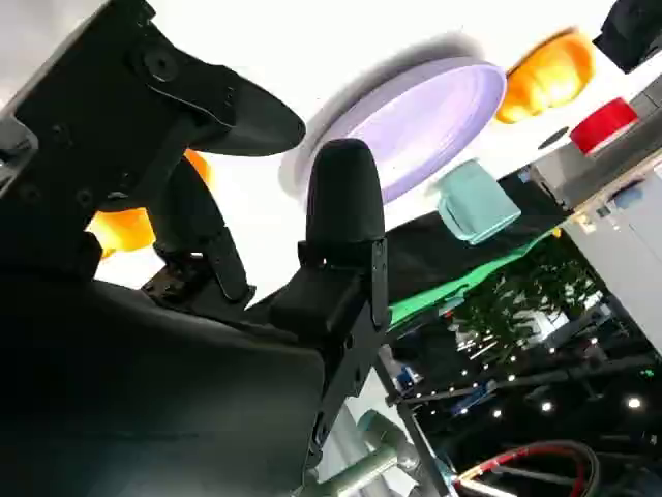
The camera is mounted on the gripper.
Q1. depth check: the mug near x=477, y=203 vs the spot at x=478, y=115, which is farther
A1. The mug near x=477, y=203 is farther.

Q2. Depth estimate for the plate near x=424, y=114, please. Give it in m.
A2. It's 0.342 meters away.

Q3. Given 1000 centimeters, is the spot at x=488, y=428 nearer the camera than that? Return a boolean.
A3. true

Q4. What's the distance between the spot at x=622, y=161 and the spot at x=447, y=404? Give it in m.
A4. About 3.819 meters, straight-line.

